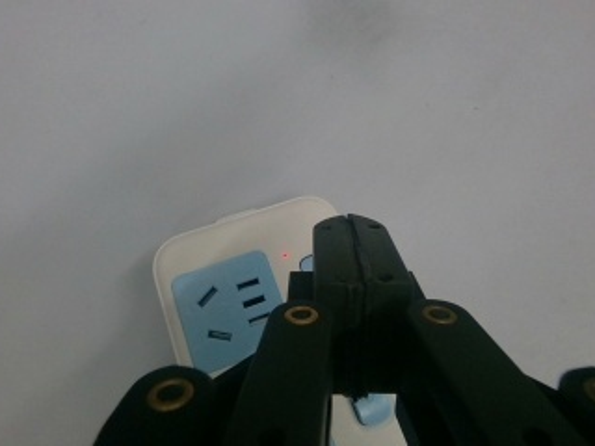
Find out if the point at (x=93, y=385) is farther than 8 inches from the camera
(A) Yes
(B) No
(B)
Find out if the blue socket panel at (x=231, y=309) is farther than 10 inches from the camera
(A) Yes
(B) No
(B)
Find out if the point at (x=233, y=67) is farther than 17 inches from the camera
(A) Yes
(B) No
(B)
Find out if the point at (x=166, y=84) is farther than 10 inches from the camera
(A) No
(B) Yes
(A)
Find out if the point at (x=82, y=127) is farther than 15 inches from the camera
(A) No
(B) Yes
(A)
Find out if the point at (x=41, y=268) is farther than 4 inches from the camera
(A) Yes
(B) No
(A)
